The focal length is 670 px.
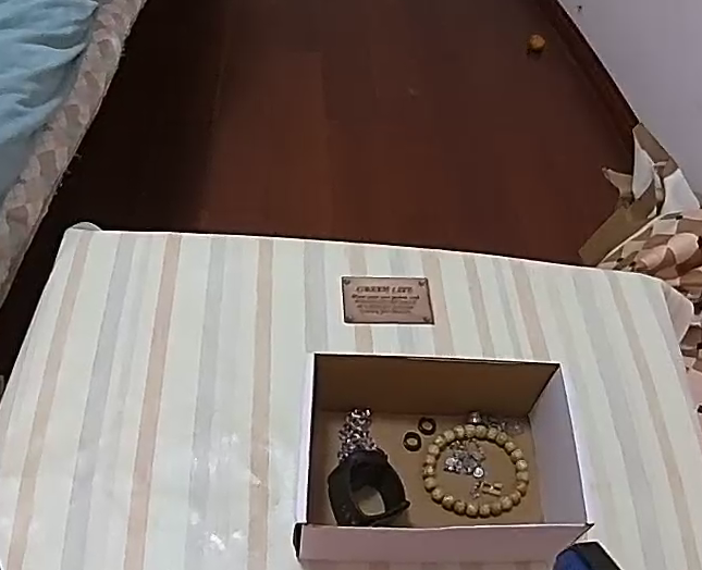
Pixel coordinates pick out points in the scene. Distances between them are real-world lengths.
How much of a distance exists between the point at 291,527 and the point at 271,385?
0.371 feet

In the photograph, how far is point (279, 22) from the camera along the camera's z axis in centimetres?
177.0

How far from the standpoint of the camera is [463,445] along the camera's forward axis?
1.536 feet

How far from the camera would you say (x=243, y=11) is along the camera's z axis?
1806 millimetres

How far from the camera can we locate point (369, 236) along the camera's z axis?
1.238 meters

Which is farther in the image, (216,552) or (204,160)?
(204,160)

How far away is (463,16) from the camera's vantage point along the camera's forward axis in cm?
188.5

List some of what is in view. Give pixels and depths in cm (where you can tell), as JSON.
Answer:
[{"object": "white cardboard box", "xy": [442, 546], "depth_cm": 38.4}, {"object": "small table", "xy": [158, 375], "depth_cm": 48.9}, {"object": "silver chain", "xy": [355, 430]}, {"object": "black watch-like band", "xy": [361, 487]}, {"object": "wooden bead bracelet", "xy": [478, 473]}]

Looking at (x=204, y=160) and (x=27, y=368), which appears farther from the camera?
(x=204, y=160)

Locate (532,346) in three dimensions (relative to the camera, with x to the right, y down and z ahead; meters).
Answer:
(0.151, 0.049, 0.539)

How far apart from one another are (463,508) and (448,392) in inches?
3.23

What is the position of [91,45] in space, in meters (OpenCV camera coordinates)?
(-0.341, -0.335, 0.820)

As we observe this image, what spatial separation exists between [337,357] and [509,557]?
0.176 metres

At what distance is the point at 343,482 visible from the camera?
0.390 metres

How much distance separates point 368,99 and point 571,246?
590 mm

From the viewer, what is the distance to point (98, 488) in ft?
1.388

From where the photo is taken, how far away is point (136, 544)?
1.316 feet

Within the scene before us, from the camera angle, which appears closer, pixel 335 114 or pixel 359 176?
pixel 359 176
